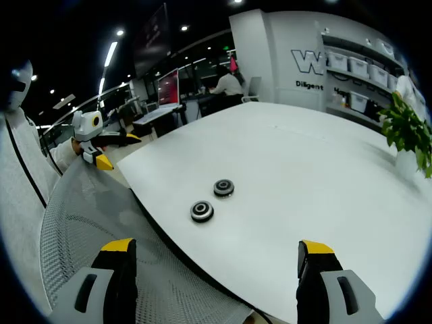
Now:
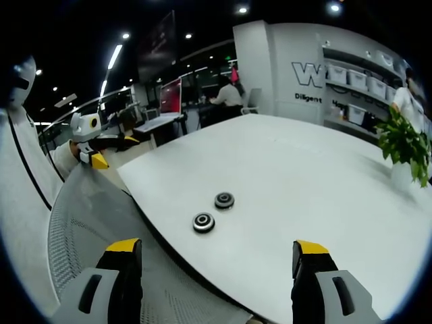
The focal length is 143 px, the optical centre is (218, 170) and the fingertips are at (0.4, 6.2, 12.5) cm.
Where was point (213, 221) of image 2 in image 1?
[212, 209]
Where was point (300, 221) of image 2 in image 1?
[302, 210]
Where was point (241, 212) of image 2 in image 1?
[240, 201]
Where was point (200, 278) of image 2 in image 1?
[199, 271]
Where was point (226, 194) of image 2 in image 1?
[225, 181]
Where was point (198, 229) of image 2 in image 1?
[196, 219]
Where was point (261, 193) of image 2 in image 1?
[261, 180]
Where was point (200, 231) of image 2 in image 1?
[198, 220]
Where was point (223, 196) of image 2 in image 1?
[222, 183]
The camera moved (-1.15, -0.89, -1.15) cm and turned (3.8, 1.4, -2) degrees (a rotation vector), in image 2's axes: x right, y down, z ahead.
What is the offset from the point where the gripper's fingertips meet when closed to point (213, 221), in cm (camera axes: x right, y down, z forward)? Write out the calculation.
Match in image 1: (212, 209)
Lens distortion: small
Corrected for the turn = (212, 209) rotated by (-3.8, -1.4, 2) degrees = (207, 219)
Shift in x = 207 − 213 = -6 px, too small to triangulate
Estimated depth ≈ 26.3 cm
Right of the camera ≈ -0.9 cm
Down from the camera ≈ 9.8 cm
Offset = (right, down, depth) − fingertips = (-0.9, 9.8, 26.3) − (0.4, 6.2, 12.5) = (-1.3, 3.6, 13.8) cm
Between the fingers? no
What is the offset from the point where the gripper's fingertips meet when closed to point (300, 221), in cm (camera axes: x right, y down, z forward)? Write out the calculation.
Match in image 1: (302, 210)
Lens distortion: too large to triangulate
Estimated depth ≈ 24.6 cm
Right of the camera ≈ 17.0 cm
Down from the camera ≈ 10.6 cm
Offset = (right, down, depth) − fingertips = (17.0, 10.6, 24.6) − (0.4, 6.2, 12.5) = (16.6, 4.4, 12.1) cm
Between the fingers? no
